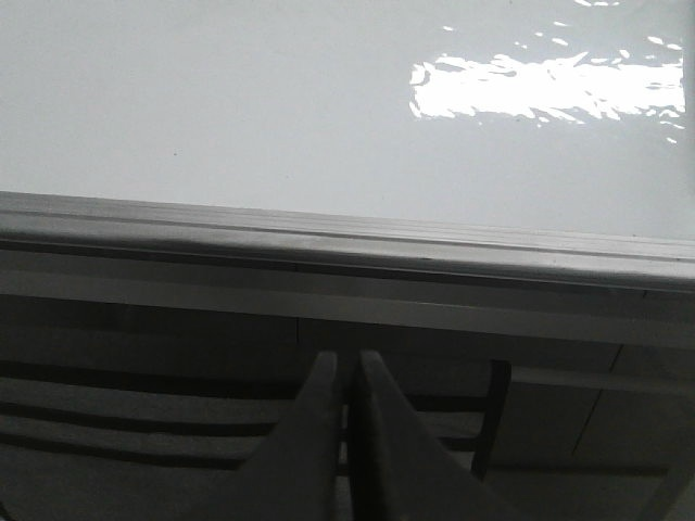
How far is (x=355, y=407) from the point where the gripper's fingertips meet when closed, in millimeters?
20

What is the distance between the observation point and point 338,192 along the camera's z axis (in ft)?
0.821

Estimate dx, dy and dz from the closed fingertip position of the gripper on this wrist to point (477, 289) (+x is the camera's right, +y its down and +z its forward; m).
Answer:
(0.060, -0.010, 0.131)

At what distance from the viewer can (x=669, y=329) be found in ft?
0.846

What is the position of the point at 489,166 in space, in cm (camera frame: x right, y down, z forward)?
(6.5, -3.4, 24.9)

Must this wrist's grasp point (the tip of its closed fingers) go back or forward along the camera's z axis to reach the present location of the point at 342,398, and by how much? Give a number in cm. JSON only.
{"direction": "back", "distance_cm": 2.3}

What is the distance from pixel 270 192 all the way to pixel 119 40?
0.359 ft

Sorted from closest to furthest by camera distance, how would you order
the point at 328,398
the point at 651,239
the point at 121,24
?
the point at 328,398 → the point at 651,239 → the point at 121,24

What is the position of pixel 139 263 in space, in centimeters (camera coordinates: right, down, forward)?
(-9.8, 1.1, 25.2)

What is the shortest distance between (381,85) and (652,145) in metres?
0.127

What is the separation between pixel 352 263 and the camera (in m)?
0.241

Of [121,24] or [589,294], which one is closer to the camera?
[589,294]

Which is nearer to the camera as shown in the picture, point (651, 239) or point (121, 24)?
point (651, 239)

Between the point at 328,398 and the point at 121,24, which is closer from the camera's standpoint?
the point at 328,398

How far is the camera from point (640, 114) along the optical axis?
24.9cm

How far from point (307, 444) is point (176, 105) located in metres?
0.221

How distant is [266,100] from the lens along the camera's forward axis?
0.259m

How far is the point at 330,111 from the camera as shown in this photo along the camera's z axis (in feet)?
0.843

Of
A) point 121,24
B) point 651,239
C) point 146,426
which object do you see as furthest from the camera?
point 146,426

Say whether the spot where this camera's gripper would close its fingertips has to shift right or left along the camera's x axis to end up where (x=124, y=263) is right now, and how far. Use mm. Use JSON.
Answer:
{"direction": "left", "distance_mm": 105}

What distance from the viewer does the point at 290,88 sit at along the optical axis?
0.260 metres

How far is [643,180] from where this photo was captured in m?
0.244

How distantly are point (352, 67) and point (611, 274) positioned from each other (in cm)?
15.1

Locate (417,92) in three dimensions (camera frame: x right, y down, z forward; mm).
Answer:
(33, -70, 256)

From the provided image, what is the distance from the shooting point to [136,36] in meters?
0.268

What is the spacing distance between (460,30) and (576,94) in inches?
2.45

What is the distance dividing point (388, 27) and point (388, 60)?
1.7 centimetres
